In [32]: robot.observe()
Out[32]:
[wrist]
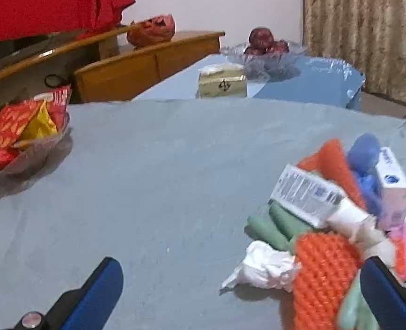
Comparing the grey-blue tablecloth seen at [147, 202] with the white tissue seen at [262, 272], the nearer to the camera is the white tissue.
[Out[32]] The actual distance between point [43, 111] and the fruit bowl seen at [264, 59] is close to 58 cm.
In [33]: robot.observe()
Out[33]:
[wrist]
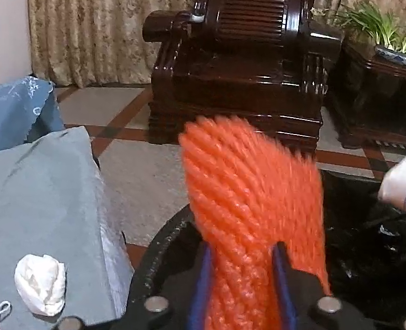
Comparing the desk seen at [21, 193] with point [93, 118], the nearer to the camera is the desk seen at [21, 193].
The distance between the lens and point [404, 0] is 132 cm.
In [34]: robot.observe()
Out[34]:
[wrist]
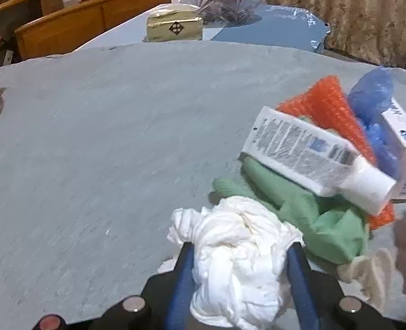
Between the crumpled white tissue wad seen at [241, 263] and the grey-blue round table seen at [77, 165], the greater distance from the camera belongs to the grey-blue round table.
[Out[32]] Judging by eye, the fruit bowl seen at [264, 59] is 75 cm from the camera.
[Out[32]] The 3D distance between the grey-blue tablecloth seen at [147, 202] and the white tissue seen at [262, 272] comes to 22 cm.
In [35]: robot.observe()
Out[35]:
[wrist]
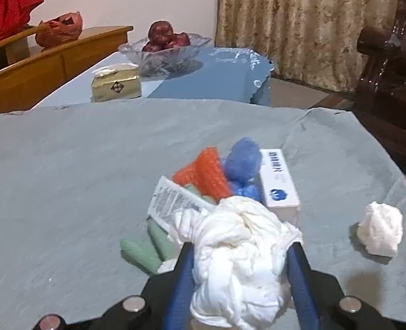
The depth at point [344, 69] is 194 cm.
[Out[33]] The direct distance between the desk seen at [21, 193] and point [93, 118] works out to 144 cm.
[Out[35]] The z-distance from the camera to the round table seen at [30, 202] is 37 cm.
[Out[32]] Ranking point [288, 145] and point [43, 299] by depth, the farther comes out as point [288, 145].
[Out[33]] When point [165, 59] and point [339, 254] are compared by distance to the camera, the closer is point [339, 254].
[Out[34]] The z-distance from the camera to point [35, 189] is 27 cm.
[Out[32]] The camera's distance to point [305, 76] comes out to 82 cm.
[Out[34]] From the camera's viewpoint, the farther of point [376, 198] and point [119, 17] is point [119, 17].
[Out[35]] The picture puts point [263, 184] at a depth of 28 cm.
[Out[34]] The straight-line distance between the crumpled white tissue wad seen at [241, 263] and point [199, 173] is 16 cm.
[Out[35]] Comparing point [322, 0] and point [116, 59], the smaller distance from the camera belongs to point [116, 59].
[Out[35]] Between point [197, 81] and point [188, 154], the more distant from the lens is point [197, 81].
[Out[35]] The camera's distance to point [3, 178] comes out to 43 cm.
